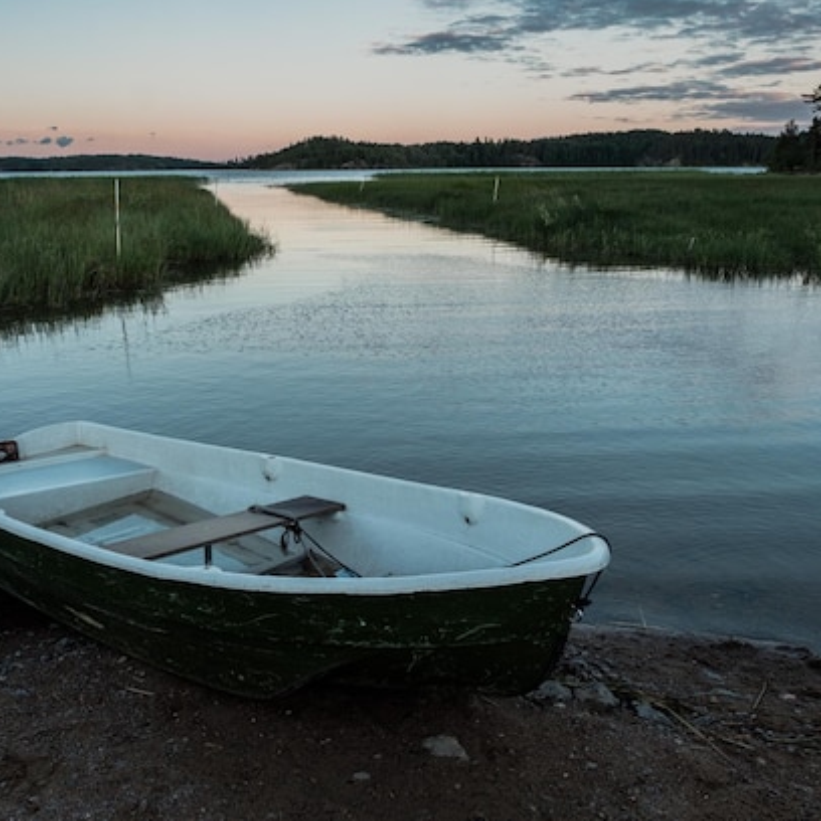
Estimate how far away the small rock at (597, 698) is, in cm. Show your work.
Opposite edges: (582, 685), (614, 708)
Physical size ~ 20.1 cm
Apparent size = sqrt((614 - 582)**2 + (708 - 685)**2) = 39 px
Focal length ~ 900 px
Depth = focal length * physical size / apparent size = 900 * 20.1 / 39 = 463.8 cm
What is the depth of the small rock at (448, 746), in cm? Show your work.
Opposite edges: (421, 743), (466, 750)
Physical size ~ 20.5 cm
Apparent size = sqrt((466 - 421)**2 + (750 - 743)**2) = 46 px
Depth = focal length * physical size / apparent size = 900 * 20.5 / 46 = 401.1 cm
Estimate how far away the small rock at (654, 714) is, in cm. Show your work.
Opposite edges: (635, 702), (666, 725)
Physical size ~ 18.8 cm
Apparent size = sqrt((666 - 635)**2 + (725 - 702)**2) = 39 px
Depth = focal length * physical size / apparent size = 900 * 18.8 / 39 = 433.8 cm
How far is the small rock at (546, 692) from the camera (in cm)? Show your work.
Opposite edges: (526, 694), (572, 694)
Physical size ~ 23.3 cm
Apparent size = 572 - 526 = 46 px
Depth = focal length * physical size / apparent size = 900 * 23.3 / 46 = 455.9 cm
